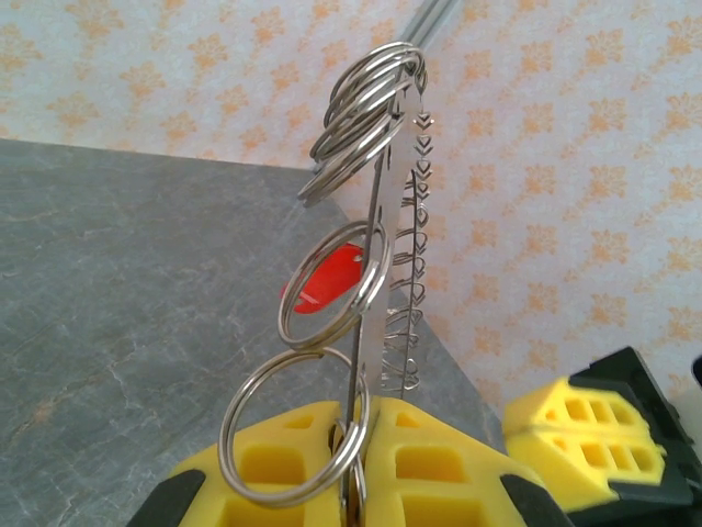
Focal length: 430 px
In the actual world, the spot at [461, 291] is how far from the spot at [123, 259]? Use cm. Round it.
55 centimeters
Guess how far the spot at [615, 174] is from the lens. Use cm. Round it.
61 centimeters
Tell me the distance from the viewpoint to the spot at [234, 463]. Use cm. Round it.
7 centimeters
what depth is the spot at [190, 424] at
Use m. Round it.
0.40 meters
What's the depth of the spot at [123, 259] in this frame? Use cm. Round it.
48 centimeters
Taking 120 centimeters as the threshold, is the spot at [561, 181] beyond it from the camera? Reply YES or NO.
NO
